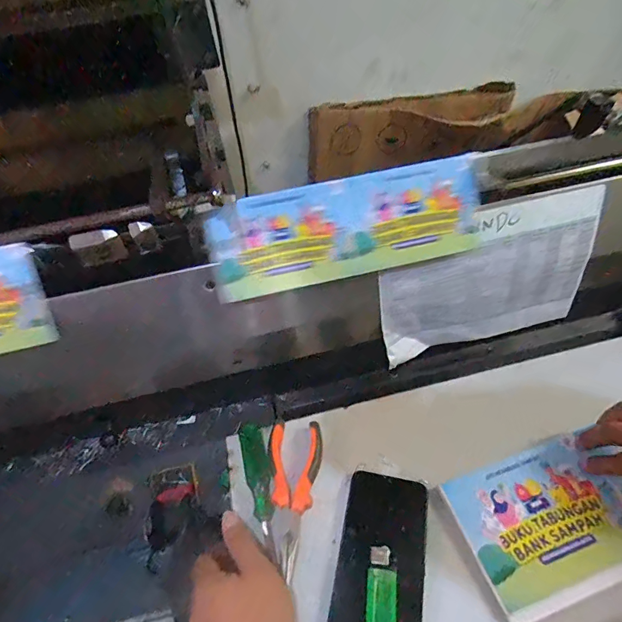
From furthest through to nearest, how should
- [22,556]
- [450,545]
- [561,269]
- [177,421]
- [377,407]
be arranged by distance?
[22,556]
[177,421]
[561,269]
[377,407]
[450,545]

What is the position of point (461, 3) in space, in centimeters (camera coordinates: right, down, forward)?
(23.3, -47.7, 62.8)

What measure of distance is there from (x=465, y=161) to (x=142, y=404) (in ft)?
1.823

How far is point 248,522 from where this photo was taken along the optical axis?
1.276 feet

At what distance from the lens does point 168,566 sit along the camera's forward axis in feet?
1.775

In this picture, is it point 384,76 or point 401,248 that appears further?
point 384,76

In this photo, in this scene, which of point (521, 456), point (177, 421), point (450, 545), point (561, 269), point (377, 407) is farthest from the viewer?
point (177, 421)

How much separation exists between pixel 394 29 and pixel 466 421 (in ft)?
2.476

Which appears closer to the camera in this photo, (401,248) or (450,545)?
(450,545)

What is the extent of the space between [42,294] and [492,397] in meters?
0.504

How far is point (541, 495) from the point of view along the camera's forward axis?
0.384 m

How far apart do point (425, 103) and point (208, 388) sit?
2.631ft

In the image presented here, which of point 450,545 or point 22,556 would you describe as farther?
point 22,556

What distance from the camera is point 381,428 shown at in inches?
17.44

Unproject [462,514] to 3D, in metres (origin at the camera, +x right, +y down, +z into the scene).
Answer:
(0.142, 0.191, 0.380)

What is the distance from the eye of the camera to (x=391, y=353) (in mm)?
564

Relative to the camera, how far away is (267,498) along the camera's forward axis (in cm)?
39.9

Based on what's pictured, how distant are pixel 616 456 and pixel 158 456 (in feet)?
1.852

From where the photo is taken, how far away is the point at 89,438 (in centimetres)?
58.5

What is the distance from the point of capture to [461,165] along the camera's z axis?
18.06 inches

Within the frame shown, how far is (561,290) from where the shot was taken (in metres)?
0.572

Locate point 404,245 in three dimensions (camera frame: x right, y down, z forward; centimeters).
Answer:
(11.0, -7.7, 47.5)

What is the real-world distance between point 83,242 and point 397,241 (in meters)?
0.347
